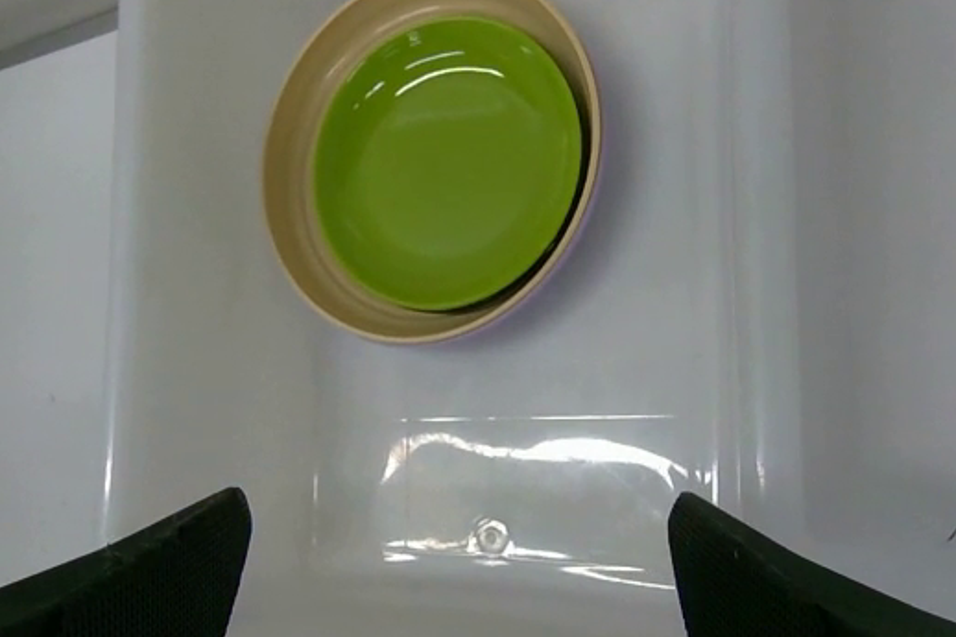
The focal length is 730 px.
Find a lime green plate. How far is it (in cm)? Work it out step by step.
Pixel: (451, 141)
Endpoints: (448, 19), (448, 309)
Span in pixels = 309 − 19 = 290 px
Actual span ≈ 15.1 cm
Distance from the camera = focal length × actual span ÷ span in pixels = 730 × 15.1 ÷ 290 = 38.0 cm
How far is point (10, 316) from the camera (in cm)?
58.4
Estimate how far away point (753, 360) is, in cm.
22.4
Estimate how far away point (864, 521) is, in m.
0.317
